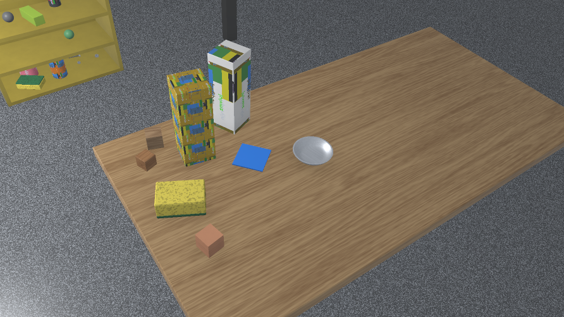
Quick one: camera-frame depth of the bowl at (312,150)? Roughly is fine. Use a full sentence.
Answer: The distance between the lens and the bowl at (312,150) is 1067 millimeters.
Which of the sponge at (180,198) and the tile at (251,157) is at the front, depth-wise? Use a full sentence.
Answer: The sponge at (180,198) and the tile at (251,157) differ in depth, and the closer of them is the sponge.
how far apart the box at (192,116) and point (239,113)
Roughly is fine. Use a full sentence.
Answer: Going straight from the box at (192,116) to point (239,113) covers 172 millimeters.
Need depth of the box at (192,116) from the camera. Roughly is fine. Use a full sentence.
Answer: From the lens, the box at (192,116) is about 926 millimeters away.
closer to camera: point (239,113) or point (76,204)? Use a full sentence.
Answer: Measured from the camera, the closer of point (239,113) and point (76,204) is point (239,113).
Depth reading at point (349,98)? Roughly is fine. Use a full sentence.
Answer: The distance between the camera and point (349,98) comes out to 1222 millimeters.
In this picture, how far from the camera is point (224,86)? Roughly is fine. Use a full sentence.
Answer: Point (224,86) is at a depth of 1013 millimeters.
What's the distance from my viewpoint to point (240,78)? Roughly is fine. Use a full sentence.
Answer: The camera sees point (240,78) at a depth of 1012 millimeters.
